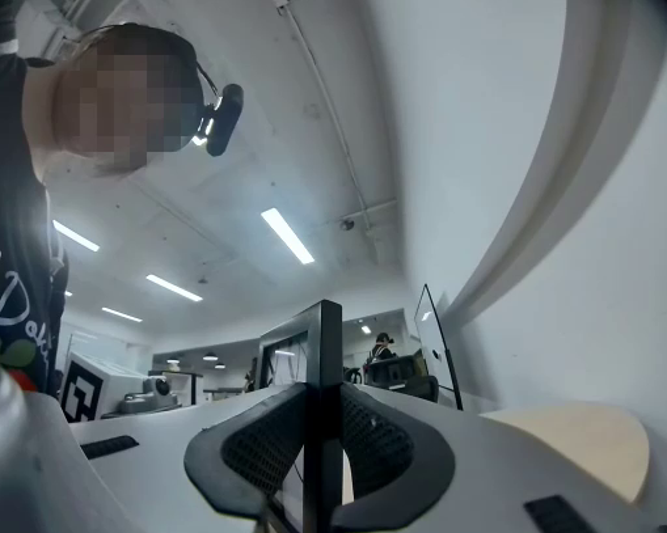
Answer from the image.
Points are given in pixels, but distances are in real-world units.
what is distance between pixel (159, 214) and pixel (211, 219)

approximately 0.88 m

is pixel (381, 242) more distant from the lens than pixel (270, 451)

yes

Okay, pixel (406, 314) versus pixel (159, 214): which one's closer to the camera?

pixel (159, 214)

